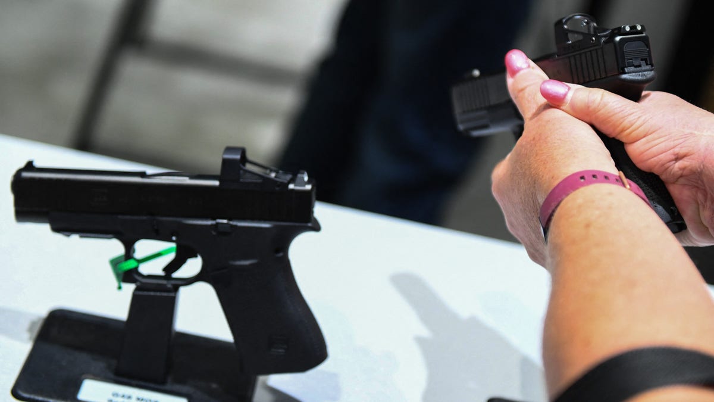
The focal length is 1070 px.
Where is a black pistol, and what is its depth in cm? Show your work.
Location: (204, 228)
Opposite edges: (29, 162), (321, 332)
Size in the image = √((321 − 29)² + (332 − 162)²) = 338 px
Real size ≈ 20.8 cm
Depth = focal length × real size / size in the image = 1070 × 20.8 / 338 = 65.8 cm
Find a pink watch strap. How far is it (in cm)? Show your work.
Location: (581, 183)
Opposite edges: (541, 206), (624, 176)
Size in the image = √((624 − 541)² + (206 − 176)²) = 88 px
Real size ≈ 5.0 cm
Depth = focal length × real size / size in the image = 1070 × 5.0 / 88 = 60.8 cm
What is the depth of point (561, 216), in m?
0.593
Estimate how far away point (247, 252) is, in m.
0.661
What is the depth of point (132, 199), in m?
0.658
